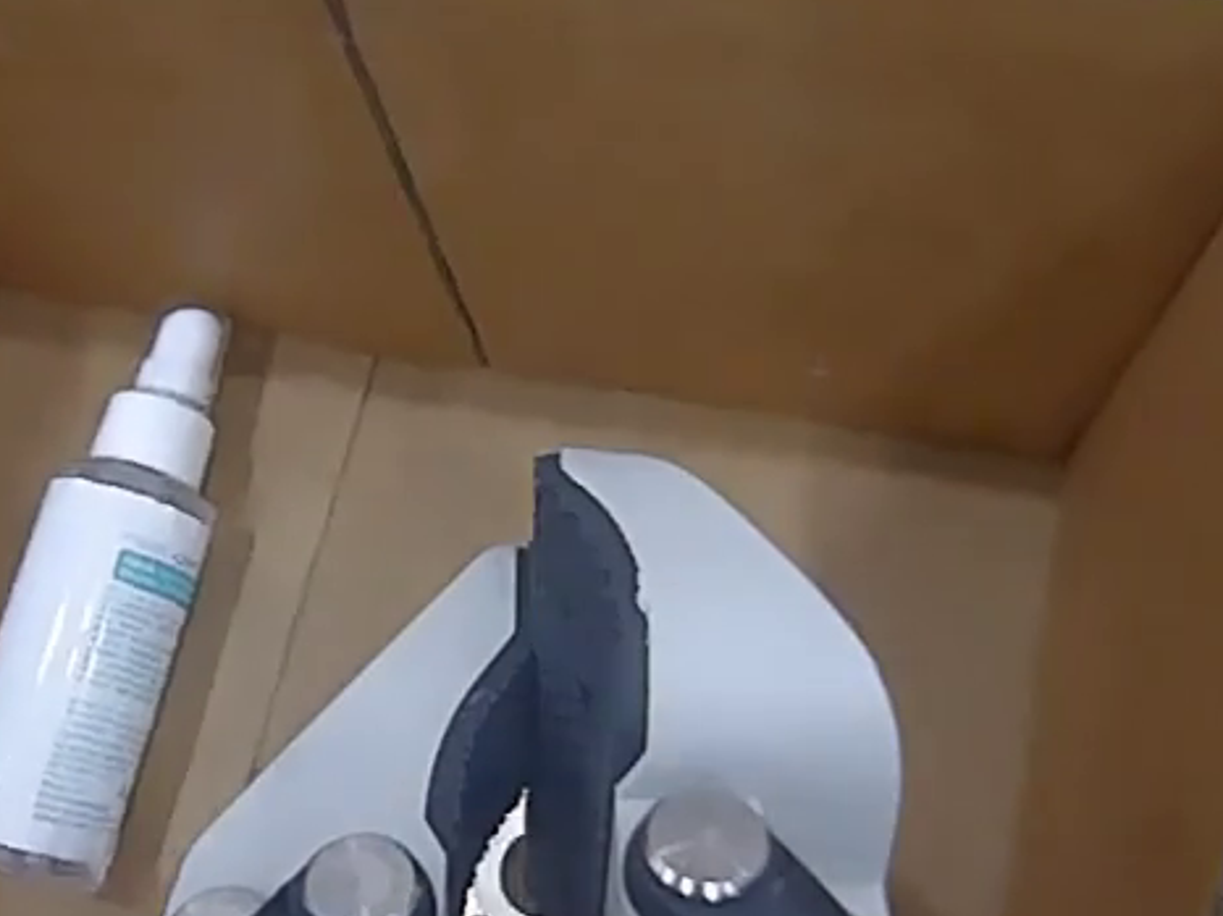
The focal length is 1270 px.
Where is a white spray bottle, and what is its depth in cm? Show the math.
Location: (64, 704)
Edge pixels: (13, 869), (185, 309)
Apparent size = sqrt((185 - 13)^2 + (869 - 309)^2) = 586 px
True size: about 13.7 cm
Depth = focal length * true size / apparent size = 1270 * 13.7 / 586 = 29.7 cm
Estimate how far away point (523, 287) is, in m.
0.274
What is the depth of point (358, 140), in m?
0.236
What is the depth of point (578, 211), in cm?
24.0
